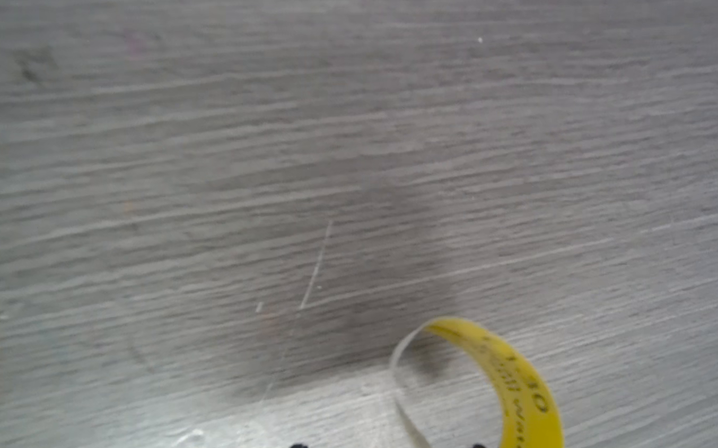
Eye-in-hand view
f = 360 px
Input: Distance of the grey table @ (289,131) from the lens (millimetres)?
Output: 110 millimetres.
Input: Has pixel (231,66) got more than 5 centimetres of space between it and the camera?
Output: Yes.
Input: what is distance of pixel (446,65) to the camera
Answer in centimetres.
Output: 11.7 centimetres.
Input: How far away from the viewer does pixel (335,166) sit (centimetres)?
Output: 11.3 centimetres.
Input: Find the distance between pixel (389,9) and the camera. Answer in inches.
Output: 4.5 inches.
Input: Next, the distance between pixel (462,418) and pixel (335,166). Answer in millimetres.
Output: 94 millimetres.
